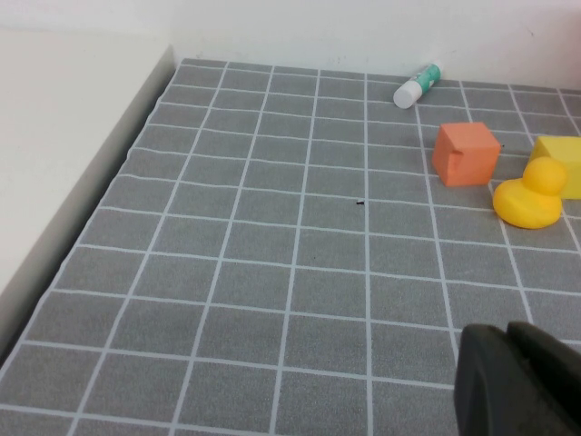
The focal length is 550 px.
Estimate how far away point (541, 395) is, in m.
0.081
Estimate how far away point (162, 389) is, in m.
0.297
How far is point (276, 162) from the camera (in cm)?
46.4
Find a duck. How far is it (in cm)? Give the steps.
Position in the image: (527, 202)
Opposite edges: (523, 227), (534, 159)
Size in pixels = sqrt((534 - 523)^2 + (227 - 159)^2) = 69 px
Real size: about 5.0 cm
Depth = focal length * real size / size in pixels = 550 * 5.0 / 69 = 39.9 cm
